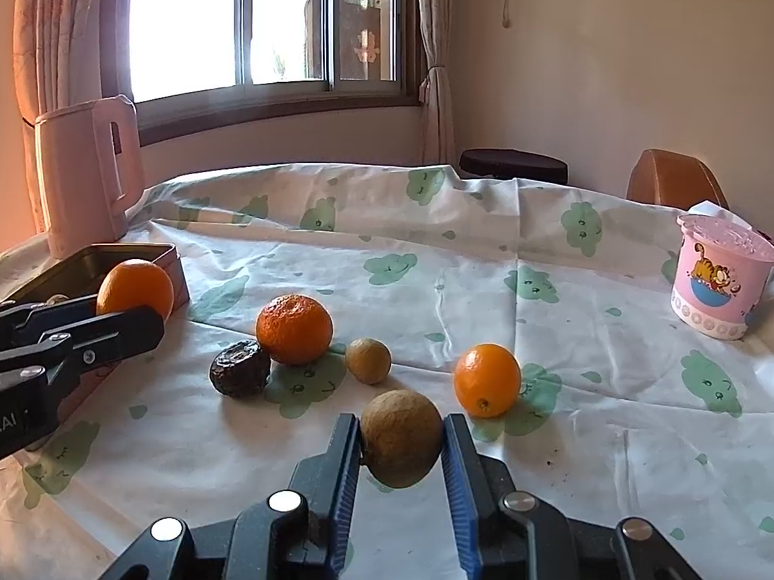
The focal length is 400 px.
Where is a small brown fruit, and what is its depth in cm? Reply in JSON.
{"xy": [368, 360], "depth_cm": 21.6}
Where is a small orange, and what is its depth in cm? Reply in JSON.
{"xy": [486, 379], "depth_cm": 19.0}
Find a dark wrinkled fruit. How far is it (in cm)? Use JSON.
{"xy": [240, 370], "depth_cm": 20.0}
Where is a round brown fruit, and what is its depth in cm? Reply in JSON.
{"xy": [401, 439], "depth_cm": 10.5}
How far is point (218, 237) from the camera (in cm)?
42.1
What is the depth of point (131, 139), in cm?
39.6
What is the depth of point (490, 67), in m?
2.08
